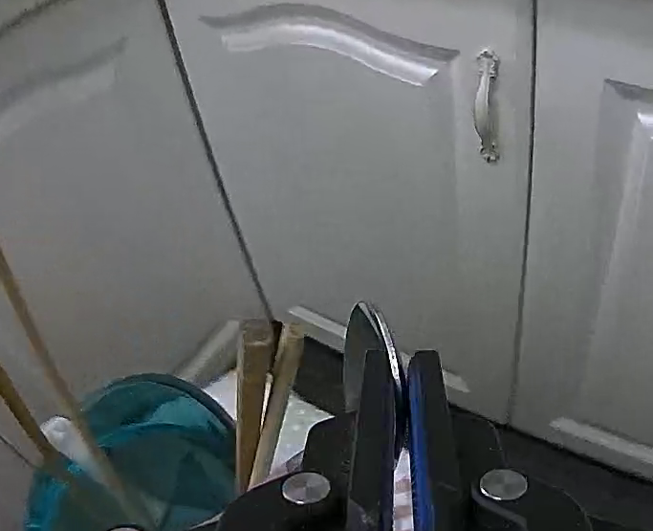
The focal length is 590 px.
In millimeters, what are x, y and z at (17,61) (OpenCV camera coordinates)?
(-323, -200, 522)

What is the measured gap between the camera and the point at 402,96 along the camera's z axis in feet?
1.72

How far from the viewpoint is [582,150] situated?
0.44m

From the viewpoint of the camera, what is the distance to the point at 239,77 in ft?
2.13

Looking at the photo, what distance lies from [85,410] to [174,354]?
0.65m

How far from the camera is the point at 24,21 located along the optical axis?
0.51 m

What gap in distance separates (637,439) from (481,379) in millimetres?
230

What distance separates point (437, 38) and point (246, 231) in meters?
0.51

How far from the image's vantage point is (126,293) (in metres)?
0.77

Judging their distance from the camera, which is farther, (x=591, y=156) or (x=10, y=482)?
(x=10, y=482)

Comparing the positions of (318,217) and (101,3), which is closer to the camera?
(101,3)

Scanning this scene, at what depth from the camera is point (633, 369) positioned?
0.58m

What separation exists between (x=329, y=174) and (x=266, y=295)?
1.267 feet

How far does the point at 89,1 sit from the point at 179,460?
51.3 cm

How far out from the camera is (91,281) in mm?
712

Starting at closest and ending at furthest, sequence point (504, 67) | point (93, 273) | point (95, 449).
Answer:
1. point (95, 449)
2. point (504, 67)
3. point (93, 273)

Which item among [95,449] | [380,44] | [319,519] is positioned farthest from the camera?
[380,44]

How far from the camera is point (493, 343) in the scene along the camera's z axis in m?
0.70

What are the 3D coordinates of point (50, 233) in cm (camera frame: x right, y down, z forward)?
(-32.5, -3.2, 63.7)

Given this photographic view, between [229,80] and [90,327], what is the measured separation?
364 millimetres

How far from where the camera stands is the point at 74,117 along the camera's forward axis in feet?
1.99

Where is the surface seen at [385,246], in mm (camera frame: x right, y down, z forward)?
(70, -22, 700)

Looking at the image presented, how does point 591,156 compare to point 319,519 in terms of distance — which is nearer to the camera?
point 319,519
